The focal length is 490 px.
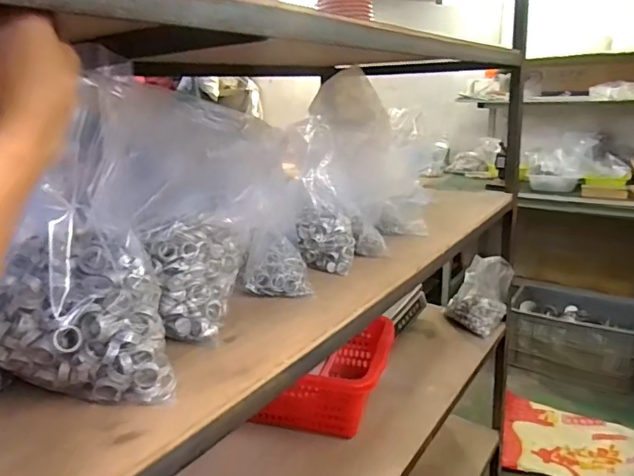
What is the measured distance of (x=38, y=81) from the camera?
1.036 feet

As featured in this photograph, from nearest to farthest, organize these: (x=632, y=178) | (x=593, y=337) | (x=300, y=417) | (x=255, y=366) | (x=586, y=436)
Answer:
(x=255, y=366)
(x=300, y=417)
(x=586, y=436)
(x=593, y=337)
(x=632, y=178)

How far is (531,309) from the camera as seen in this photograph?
2416 millimetres

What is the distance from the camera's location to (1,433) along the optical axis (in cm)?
45.3

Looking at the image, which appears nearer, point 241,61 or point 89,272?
point 89,272

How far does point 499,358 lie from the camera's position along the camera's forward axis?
1.470 m

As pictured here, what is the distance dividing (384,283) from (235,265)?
0.785 feet

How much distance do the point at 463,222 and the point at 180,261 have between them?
0.705 metres

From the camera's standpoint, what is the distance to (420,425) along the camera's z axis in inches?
39.15

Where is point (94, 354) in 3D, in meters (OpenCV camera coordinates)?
(-0.213, 0.111, 0.471)

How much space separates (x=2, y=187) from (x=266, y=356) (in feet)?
1.150

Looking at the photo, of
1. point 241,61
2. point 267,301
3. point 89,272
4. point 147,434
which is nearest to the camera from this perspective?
point 147,434

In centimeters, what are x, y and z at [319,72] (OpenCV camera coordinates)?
(0.6, -42.9, 127.9)

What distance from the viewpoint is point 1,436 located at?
449 millimetres

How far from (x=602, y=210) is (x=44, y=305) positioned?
251.2 centimetres

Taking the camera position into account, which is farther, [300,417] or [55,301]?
[300,417]

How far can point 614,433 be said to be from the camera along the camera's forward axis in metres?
1.719

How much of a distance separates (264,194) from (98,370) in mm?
405

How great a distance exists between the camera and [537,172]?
8.034 ft

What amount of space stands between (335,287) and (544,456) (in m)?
1.344

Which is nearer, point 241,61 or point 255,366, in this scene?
point 255,366

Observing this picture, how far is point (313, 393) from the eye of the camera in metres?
0.970

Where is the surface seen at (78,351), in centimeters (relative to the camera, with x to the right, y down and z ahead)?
(-22.6, 10.7, 46.9)
